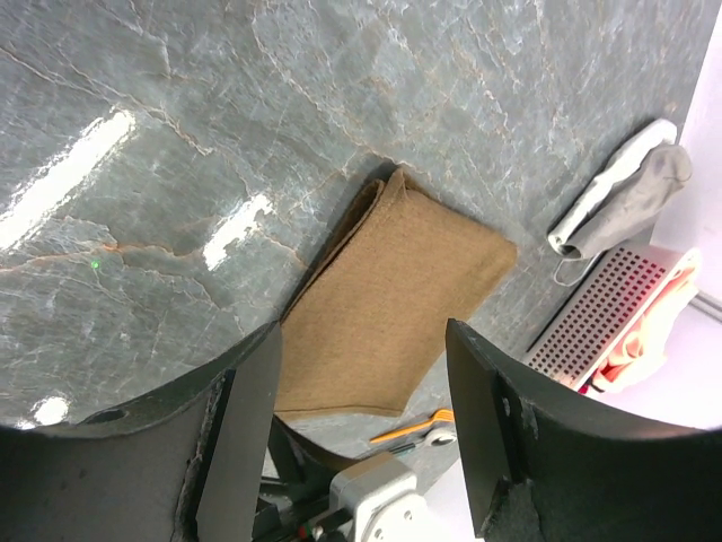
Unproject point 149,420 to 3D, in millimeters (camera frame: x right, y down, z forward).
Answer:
(-33, 22, 66)

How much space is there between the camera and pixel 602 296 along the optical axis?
700 mm

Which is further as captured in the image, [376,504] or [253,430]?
[376,504]

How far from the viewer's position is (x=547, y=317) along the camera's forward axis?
2.421ft

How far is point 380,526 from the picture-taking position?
209 mm

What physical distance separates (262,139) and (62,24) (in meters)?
0.095

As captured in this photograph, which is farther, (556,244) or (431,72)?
(556,244)

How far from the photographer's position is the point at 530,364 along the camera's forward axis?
76.6cm

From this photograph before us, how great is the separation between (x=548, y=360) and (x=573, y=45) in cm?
52.2

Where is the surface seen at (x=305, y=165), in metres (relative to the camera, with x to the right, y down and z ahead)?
(-0.037, -0.063, 0.261)

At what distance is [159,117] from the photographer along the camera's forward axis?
198mm

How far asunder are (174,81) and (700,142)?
0.731 meters

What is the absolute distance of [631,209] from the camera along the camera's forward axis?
1.829 feet

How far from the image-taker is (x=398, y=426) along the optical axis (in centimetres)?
59.7

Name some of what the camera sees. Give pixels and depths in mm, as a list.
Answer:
- orange fork (413, 428): 617 mm

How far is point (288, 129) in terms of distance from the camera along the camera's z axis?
24.1cm

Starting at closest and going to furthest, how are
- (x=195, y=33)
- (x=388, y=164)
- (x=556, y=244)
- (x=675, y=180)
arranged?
(x=195, y=33), (x=388, y=164), (x=556, y=244), (x=675, y=180)

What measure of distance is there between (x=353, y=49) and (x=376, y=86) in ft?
0.092
